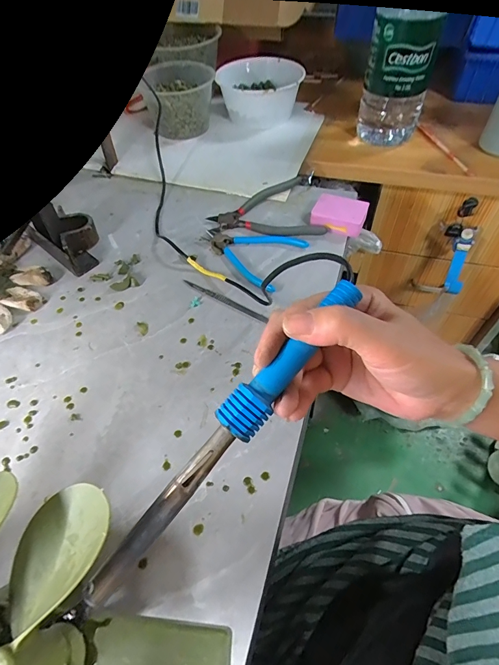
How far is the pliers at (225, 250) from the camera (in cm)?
52.0
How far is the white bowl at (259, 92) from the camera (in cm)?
75.6
